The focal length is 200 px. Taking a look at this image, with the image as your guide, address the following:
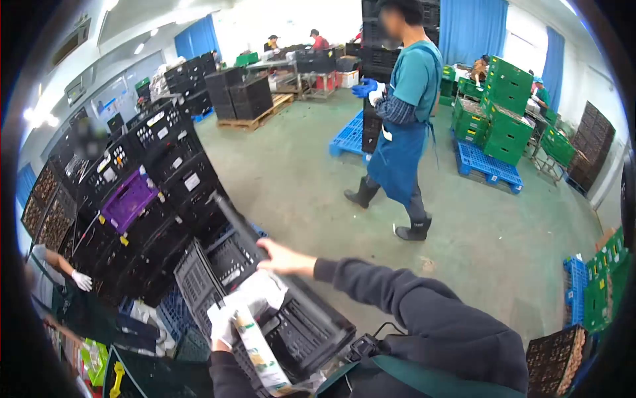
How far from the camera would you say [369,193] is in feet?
5.07

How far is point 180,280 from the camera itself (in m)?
0.56

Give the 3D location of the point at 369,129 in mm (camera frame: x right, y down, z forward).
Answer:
(377, -639, 1721)

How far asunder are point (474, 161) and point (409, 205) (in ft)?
4.14

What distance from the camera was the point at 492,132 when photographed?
1.58 metres

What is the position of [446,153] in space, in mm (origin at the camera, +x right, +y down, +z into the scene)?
(1384, -543, 2027)

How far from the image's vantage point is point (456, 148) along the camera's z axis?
1918 mm

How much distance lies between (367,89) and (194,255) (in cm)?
116.4

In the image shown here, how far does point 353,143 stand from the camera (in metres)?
2.02

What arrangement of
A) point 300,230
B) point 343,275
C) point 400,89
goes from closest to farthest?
point 343,275, point 400,89, point 300,230

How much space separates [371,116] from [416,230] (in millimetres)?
1048

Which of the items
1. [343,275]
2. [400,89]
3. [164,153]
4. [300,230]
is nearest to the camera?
[343,275]

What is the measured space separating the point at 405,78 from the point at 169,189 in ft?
4.39

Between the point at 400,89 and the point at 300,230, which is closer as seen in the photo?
the point at 400,89

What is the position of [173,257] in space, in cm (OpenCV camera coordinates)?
(-109.1, 40.5, 109.4)

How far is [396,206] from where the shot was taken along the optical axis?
5.565 feet

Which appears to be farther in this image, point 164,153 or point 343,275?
point 164,153

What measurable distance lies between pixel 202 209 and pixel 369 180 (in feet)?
3.98

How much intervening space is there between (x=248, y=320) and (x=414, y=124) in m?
1.00

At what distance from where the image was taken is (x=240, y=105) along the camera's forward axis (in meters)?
2.37

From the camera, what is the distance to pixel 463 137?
1871 millimetres

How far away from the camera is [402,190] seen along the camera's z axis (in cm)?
112.7
